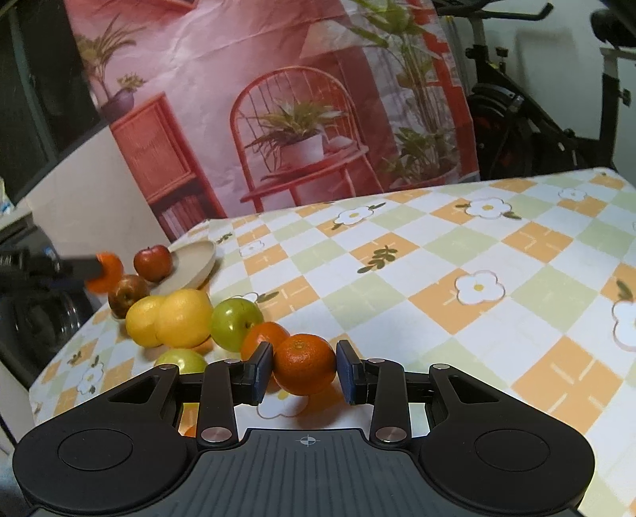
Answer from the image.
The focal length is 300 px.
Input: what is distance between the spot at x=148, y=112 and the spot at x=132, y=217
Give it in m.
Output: Approx. 0.536 m.
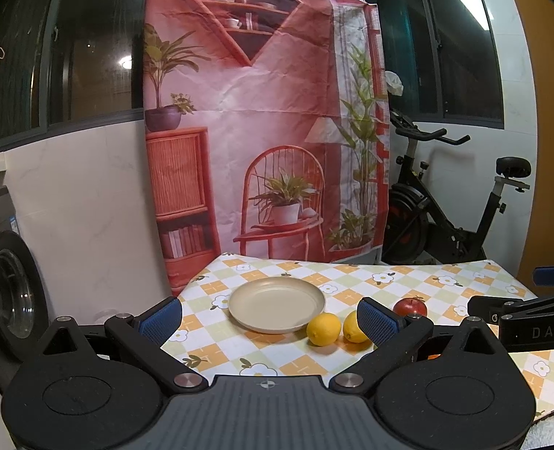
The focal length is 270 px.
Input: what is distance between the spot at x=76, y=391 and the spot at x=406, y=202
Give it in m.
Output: Approx. 1.676 m.
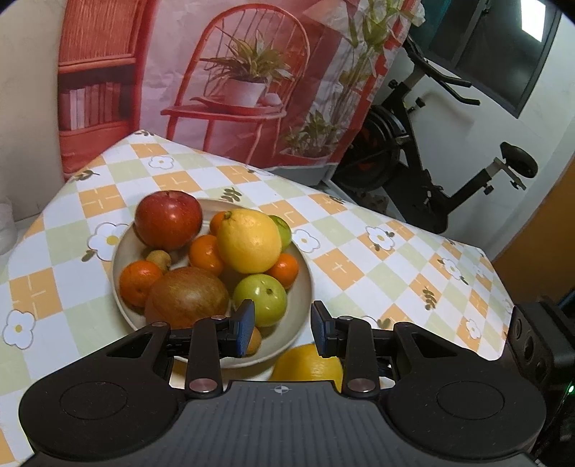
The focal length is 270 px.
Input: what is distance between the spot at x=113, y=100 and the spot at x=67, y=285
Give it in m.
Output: Approx. 0.502 m.
